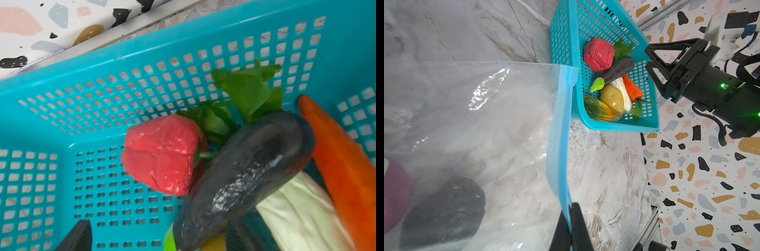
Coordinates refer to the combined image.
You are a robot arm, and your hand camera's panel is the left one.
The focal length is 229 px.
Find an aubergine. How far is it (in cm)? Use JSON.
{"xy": [243, 178], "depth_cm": 13.7}
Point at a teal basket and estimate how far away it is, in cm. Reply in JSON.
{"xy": [7, 110], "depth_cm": 21.6}
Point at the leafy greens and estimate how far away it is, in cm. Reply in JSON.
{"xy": [247, 88], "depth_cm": 17.2}
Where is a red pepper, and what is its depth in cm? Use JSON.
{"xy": [162, 154], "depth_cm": 18.4}
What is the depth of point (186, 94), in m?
0.207
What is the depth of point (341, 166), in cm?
15.3
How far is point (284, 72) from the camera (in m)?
0.180
